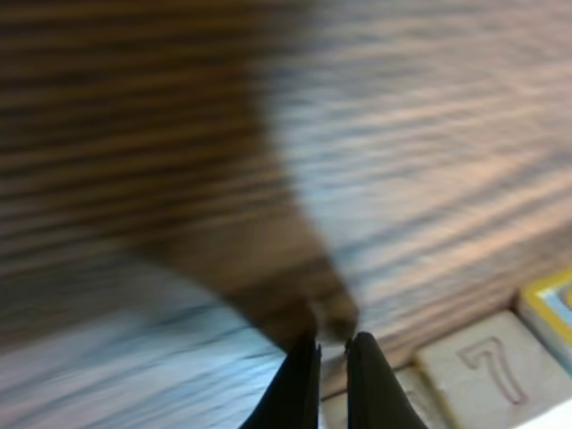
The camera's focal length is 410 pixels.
Input: Does the point at <476, 345> or the point at <269, 143> sit farther from the camera?
Output: I'd go with the point at <476, 345>.
Input: Estimate the camera's range to the point at <122, 289>.
Output: It's 72 millimeters away.
Input: Can you tell how far the point at <294, 175> is from the camera?
Output: Maybe 67 millimeters.
Input: Between the point at <294, 175> and the point at <269, 143>, how far is it?
Output: Looks like 7 millimeters.
Input: From where this photo was taken, how far away is the point at <525, 158>?
Output: I'd say 79 millimeters.
Input: the depth at the point at <473, 327>?
Output: 109 millimeters, roughly.
Input: How far is the point at <301, 166> from me, looking through this camera?
Output: About 66 millimeters from the camera.
